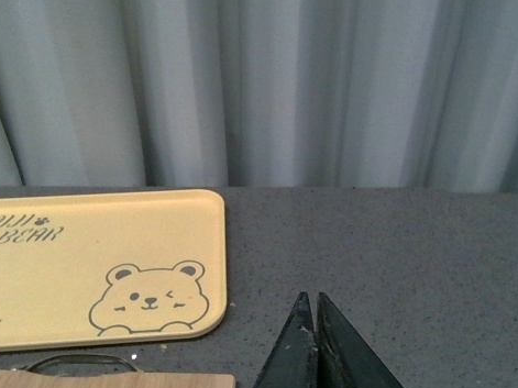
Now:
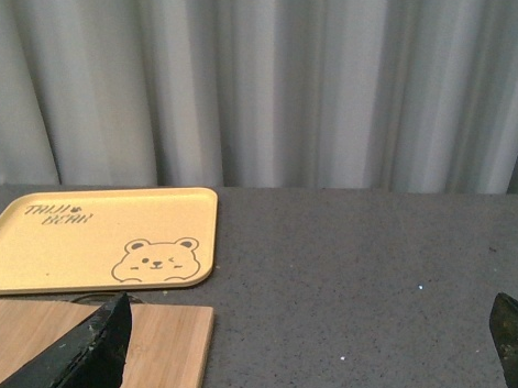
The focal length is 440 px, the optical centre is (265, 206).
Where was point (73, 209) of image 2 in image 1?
[37, 221]
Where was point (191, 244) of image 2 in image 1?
[195, 270]
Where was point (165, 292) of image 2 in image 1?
[164, 347]
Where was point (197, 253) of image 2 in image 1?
[203, 284]
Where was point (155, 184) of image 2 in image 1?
[143, 184]
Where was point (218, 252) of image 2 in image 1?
[231, 281]
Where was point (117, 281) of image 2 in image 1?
[96, 331]
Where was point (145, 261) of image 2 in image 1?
[134, 297]
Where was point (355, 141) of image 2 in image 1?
[394, 129]
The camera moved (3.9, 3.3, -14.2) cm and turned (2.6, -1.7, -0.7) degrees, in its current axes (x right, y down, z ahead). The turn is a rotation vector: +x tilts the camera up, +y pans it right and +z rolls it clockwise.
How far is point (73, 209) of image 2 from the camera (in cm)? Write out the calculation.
In image 1: (37, 221)
Lens distortion: small
Corrected for the turn = (37, 221) rotated by (-2.6, 1.7, 0.7) degrees = (53, 238)
Shift in y = 238 - 209 = 29 px
Pixels from centre = 238 - 206 = 32 px
Depth = (focal length · move down - pixels from centre · move ahead) / shift = (440 · 3.3 - 32 · (-14.2)) / 29 = (1452 - (-454.4)) / 29 = 1906.4 / 29 = 65.7 cm
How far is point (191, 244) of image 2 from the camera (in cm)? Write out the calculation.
In image 1: (195, 270)
Lens distortion: small
Corrected for the turn = (195, 270) rotated by (-2.6, 1.7, 0.7) degrees = (207, 289)
Shift in y = 289 - 244 = 45 px
Pixels from centre = 289 - 206 = 83 px
Depth = (focal length · move down - pixels from centre · move ahead) / shift = (440 · 3.3 - 83 · (-14.2)) / 45 = (1452 - (-1178.6)) / 45 = 2630.6 / 45 = 58.5 cm
